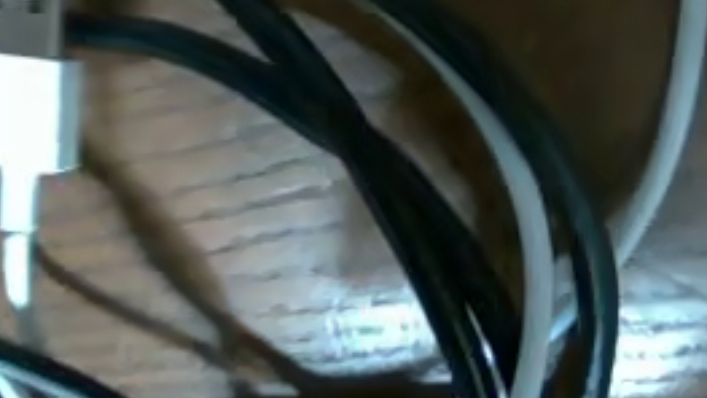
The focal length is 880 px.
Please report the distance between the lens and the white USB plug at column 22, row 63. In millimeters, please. Around 106 mm.
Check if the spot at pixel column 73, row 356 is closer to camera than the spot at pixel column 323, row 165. No.
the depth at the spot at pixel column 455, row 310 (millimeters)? Around 106 mm.
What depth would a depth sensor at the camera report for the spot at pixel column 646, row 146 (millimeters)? Around 104 mm.
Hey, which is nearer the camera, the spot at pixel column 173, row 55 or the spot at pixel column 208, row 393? The spot at pixel column 173, row 55.
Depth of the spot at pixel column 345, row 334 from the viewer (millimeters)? Around 122 mm.
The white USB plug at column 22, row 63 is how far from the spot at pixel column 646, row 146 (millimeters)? Around 75 mm.
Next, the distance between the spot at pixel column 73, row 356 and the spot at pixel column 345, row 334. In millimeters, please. Around 47 mm.
